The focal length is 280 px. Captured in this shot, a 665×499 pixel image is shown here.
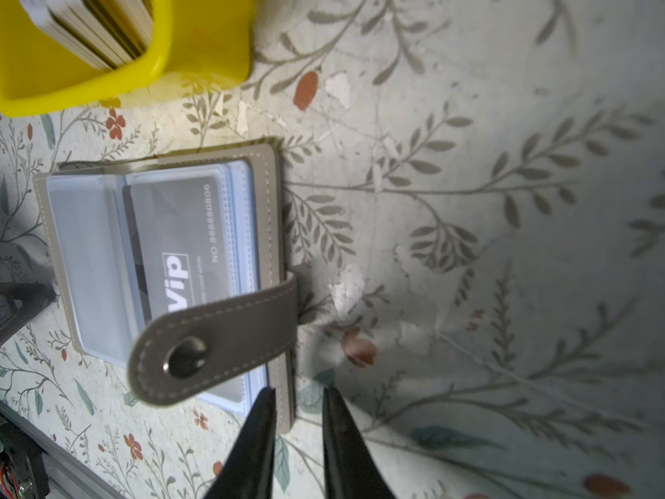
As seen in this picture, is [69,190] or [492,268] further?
[69,190]

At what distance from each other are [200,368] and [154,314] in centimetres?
7.7

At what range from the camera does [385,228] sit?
0.282 ft

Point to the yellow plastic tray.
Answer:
(208, 47)

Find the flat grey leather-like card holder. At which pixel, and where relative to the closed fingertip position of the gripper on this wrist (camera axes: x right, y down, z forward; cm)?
(87, 259), offset (-11.6, -4.4, 3.8)

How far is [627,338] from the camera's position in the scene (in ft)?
0.235

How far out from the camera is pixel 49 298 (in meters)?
0.183

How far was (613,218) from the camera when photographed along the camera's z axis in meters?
0.068

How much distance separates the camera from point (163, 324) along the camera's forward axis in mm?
57

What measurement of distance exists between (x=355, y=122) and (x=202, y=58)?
4.4 cm

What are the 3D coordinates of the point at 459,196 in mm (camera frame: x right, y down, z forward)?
(33, -13, 77)

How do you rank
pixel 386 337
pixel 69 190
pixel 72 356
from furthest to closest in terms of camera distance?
1. pixel 72 356
2. pixel 69 190
3. pixel 386 337

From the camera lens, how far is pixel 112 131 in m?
0.123

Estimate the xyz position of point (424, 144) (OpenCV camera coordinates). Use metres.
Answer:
(0.024, -0.026, 0.078)

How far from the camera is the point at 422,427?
9.4 cm

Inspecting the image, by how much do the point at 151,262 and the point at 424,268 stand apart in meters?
0.110

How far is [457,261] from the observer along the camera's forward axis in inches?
3.18
